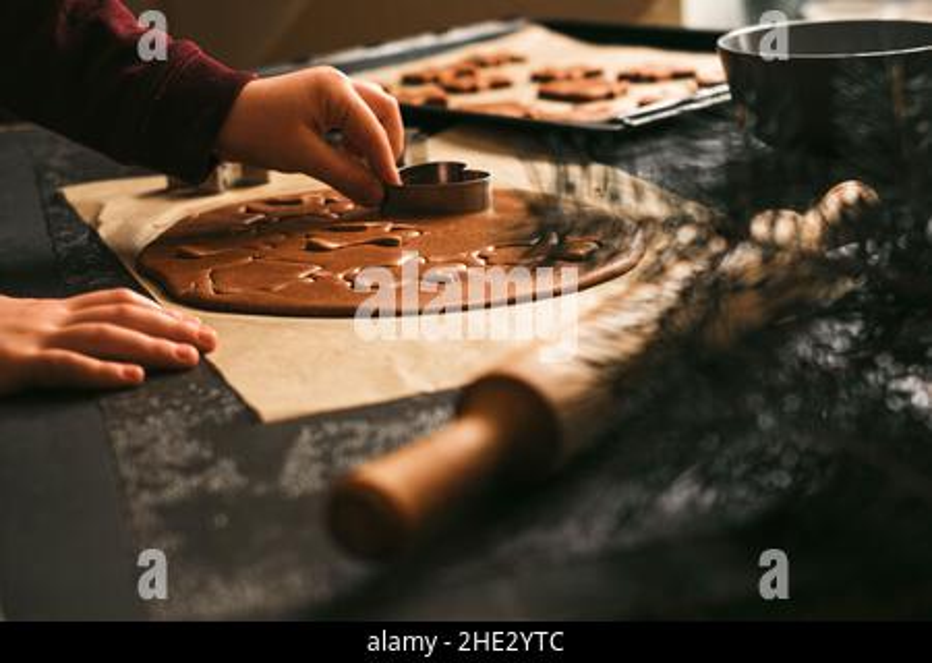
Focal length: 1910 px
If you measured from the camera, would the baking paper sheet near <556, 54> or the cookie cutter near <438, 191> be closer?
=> The cookie cutter.
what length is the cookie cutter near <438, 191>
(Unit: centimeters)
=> About 6.2 centimeters.
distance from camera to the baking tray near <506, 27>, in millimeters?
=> About 1741 millimeters.
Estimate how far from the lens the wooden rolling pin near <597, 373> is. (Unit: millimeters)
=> About 798 millimeters.
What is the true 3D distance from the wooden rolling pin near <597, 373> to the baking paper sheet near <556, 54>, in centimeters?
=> About 88.3 centimeters.
